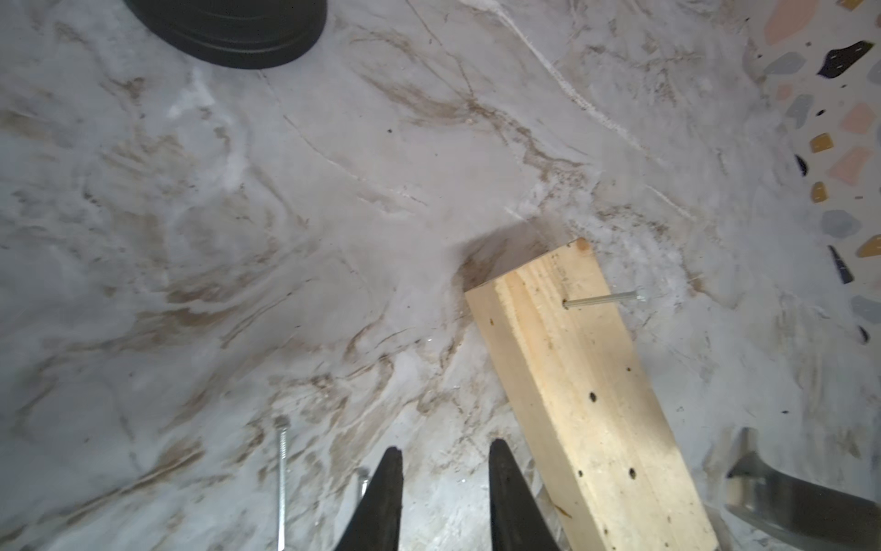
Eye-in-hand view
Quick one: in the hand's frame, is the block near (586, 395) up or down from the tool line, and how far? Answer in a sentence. The up/down offset of the block near (586, 395) from the tool axis, in the gripper's own frame, is 4.4 cm down.
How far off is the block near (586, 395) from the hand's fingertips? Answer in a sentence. Measured at the fingertips, my distance to the block near (586, 395) is 11.9 cm.
